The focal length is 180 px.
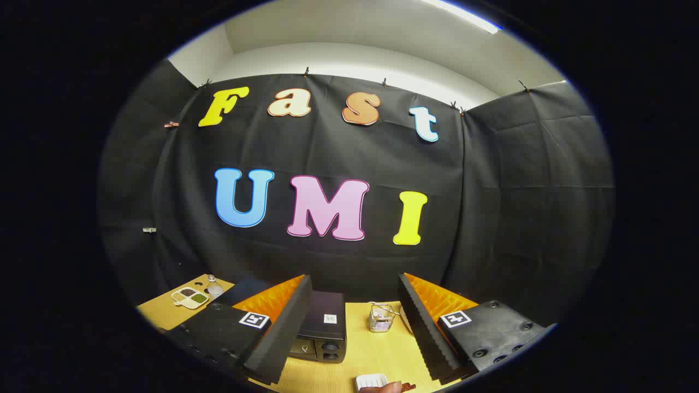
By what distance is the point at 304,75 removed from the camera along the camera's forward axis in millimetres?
801

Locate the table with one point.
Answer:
(376, 355)

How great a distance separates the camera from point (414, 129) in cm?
90.8

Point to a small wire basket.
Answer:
(381,318)

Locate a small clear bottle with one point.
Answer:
(214, 286)

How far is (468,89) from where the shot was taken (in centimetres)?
107.0

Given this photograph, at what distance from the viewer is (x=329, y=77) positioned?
2.699 ft

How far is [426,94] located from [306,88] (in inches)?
32.46

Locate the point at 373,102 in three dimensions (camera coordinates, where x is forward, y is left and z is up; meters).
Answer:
(0.871, -0.107, 0.664)

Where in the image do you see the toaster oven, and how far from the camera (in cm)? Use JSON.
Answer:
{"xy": [323, 333], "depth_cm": 26.5}

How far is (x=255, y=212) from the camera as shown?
0.74m

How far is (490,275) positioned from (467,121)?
1170 mm

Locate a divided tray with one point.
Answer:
(190, 297)

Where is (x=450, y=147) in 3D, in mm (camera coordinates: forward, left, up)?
(958, -599, 404)

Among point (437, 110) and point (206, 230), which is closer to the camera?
point (206, 230)

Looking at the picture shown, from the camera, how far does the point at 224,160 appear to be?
0.71 meters

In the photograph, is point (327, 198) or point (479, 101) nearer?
point (327, 198)

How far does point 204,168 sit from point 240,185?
28.2cm

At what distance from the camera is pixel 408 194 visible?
0.86m

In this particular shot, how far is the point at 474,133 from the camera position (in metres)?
0.93

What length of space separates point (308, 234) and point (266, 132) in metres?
0.62

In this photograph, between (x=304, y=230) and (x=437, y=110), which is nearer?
(x=304, y=230)
